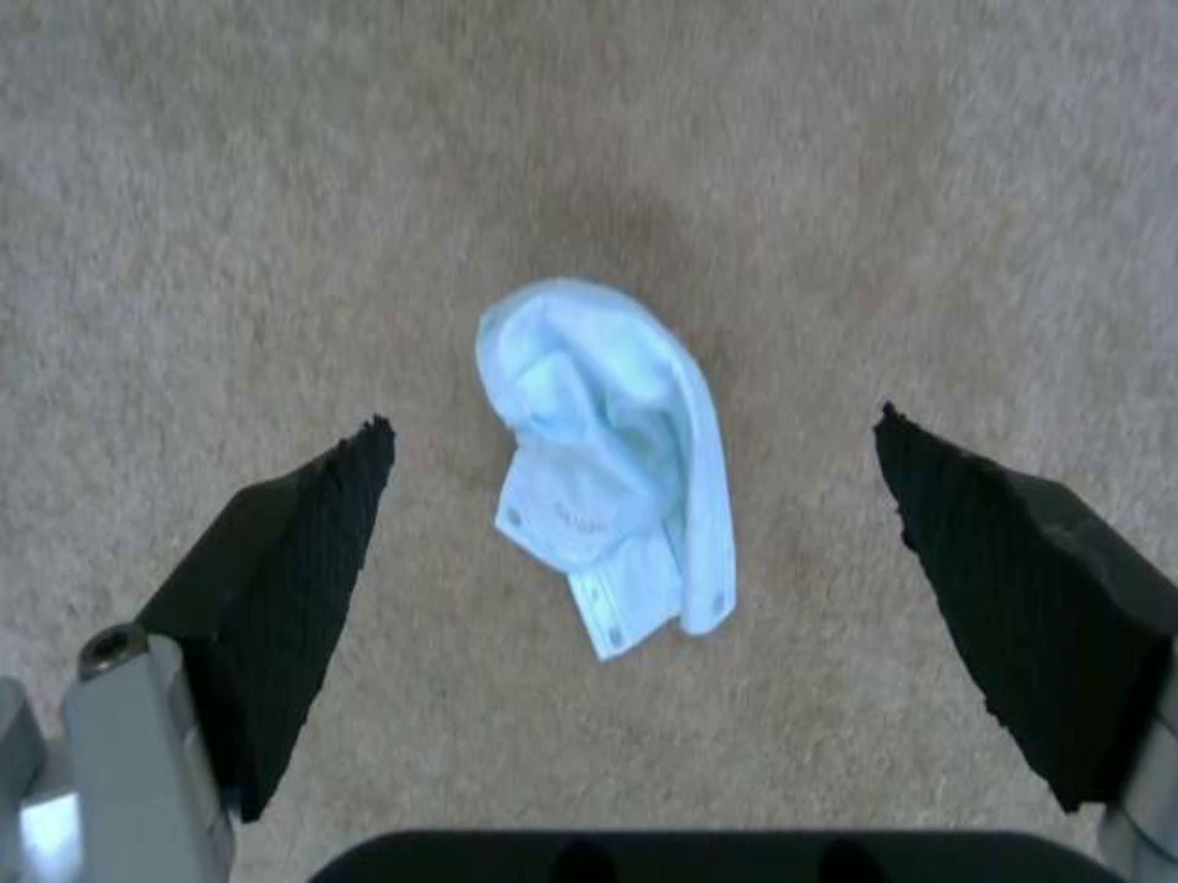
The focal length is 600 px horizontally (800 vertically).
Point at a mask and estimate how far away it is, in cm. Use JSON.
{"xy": [614, 480], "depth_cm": 22.2}
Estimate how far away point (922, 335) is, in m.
0.262
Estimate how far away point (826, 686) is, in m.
0.270
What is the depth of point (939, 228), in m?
0.259
